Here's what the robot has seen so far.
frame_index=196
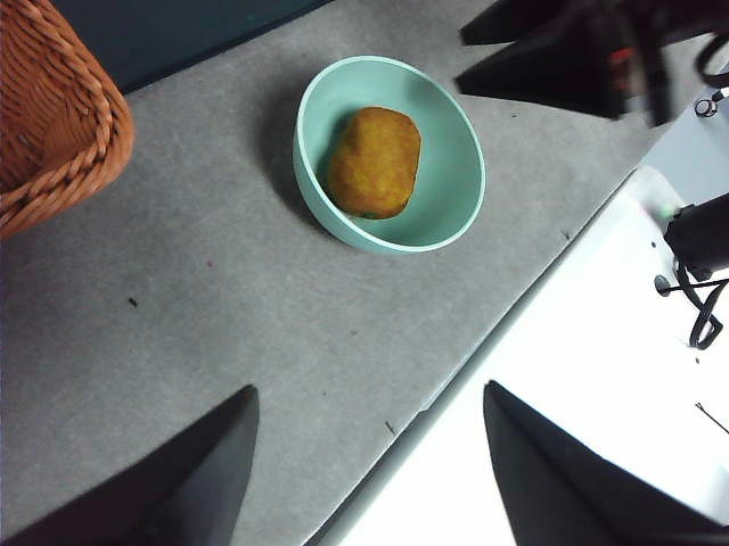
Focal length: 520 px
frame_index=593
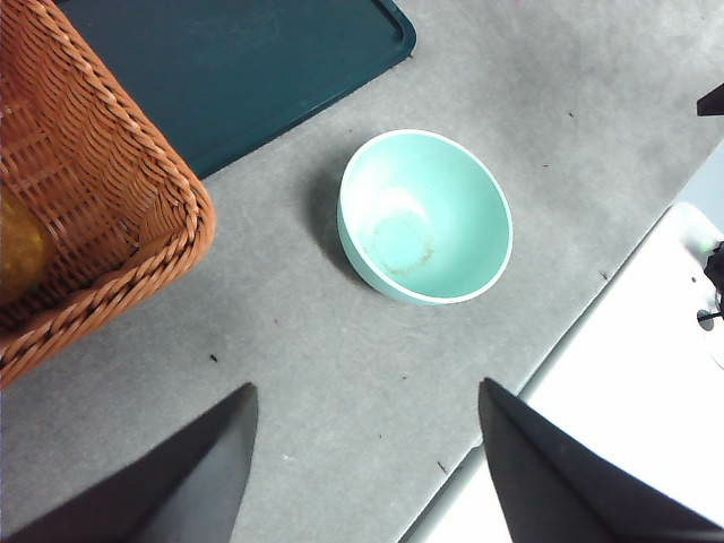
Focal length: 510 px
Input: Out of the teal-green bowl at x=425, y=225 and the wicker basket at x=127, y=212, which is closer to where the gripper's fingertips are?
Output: The wicker basket.
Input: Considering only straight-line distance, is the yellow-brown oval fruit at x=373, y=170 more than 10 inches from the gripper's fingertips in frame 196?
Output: No.
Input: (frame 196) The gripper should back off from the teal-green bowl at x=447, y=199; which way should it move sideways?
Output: Left.
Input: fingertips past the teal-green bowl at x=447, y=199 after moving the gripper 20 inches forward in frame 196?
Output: Yes.
